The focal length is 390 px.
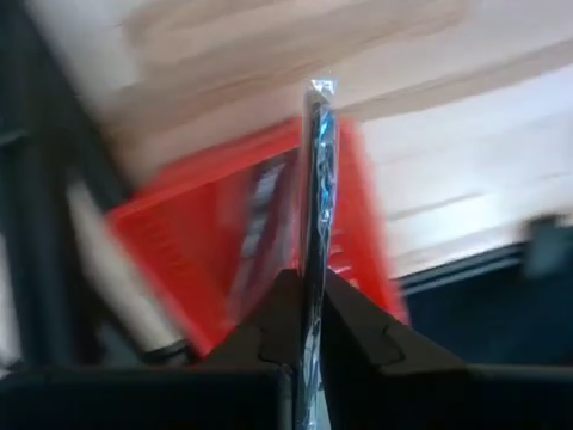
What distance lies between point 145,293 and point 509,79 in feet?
0.861

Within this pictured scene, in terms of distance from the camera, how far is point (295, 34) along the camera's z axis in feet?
0.617

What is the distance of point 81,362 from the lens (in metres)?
0.127

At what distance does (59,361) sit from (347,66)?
0.594 feet

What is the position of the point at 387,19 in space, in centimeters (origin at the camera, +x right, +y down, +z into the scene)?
(4.9, -9.6, 19.1)

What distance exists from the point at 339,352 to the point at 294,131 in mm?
136

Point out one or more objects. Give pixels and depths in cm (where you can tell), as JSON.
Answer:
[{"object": "red bin", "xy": [190, 239], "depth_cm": 22.7}, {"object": "dark grey flat bar", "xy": [319, 179]}]

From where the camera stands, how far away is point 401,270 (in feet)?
0.966

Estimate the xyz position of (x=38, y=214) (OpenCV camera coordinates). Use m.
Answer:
(-0.089, 0.000, 0.135)

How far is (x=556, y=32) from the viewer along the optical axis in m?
0.208

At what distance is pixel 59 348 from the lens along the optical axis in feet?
0.404

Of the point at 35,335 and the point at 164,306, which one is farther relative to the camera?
the point at 164,306

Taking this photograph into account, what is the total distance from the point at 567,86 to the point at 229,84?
0.637 ft

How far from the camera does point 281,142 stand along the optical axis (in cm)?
17.5

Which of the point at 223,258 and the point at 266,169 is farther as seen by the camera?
the point at 223,258

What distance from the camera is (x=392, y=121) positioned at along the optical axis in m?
0.223

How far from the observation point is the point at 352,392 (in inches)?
2.64

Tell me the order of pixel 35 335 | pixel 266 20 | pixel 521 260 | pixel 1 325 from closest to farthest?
pixel 35 335 → pixel 266 20 → pixel 1 325 → pixel 521 260
